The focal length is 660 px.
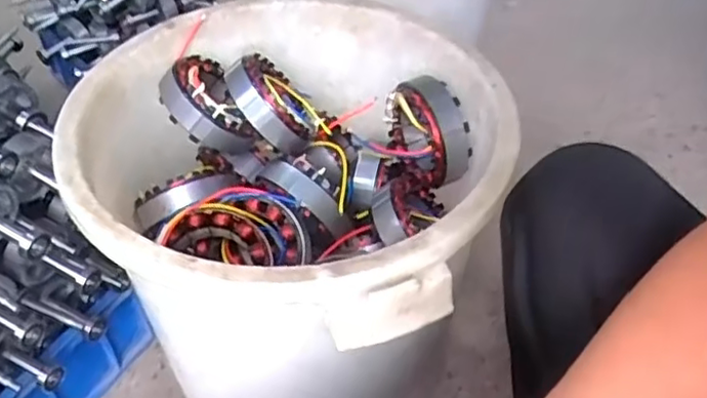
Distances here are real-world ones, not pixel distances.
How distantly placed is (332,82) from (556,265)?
1.204 feet

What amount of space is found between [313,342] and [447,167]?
24.1 centimetres

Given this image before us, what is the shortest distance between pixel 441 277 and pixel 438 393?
0.479m

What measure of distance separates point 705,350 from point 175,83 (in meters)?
0.514

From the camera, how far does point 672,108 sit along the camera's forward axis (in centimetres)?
133.0

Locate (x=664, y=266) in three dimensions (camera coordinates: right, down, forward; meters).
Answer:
(0.195, 0.042, 0.417)

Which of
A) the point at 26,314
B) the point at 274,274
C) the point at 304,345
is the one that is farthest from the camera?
the point at 26,314

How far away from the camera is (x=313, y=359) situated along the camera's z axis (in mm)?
566

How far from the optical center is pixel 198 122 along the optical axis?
66.5 cm

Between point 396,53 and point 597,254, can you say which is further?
point 396,53

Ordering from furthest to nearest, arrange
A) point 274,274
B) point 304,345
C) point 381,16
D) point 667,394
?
point 381,16
point 304,345
point 274,274
point 667,394

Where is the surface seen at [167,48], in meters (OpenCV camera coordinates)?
(-0.199, -0.161, 0.713)

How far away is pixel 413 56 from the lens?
725 millimetres

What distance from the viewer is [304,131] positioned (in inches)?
27.25

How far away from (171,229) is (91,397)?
417mm

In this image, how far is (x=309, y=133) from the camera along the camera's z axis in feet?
2.303

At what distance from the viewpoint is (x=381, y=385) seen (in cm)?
66.6

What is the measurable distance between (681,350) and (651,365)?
0.063 ft

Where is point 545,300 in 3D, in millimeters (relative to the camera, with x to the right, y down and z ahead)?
(163, 86, 564)

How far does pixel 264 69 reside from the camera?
2.386 ft

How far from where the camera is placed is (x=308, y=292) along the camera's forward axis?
469mm

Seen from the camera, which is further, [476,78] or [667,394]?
[476,78]
